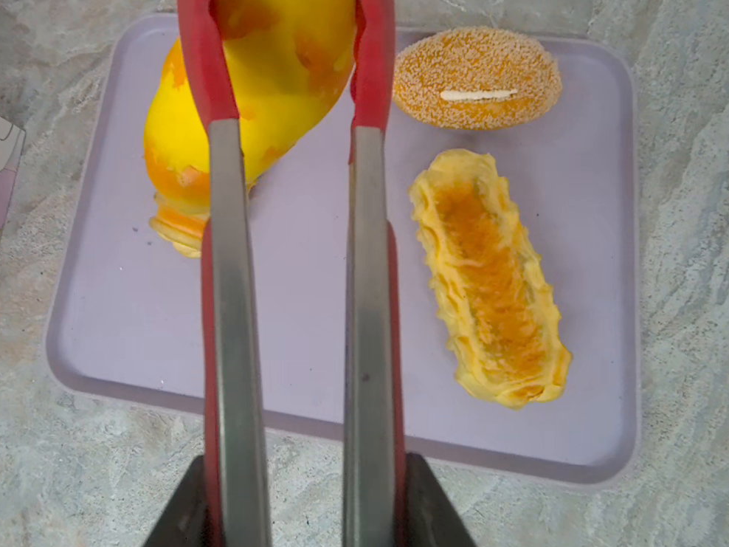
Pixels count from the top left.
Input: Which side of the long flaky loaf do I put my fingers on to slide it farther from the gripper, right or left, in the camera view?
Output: Left
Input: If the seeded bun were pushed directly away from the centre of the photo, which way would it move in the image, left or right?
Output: Right
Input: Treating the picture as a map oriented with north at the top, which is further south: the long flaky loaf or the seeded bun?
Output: The long flaky loaf
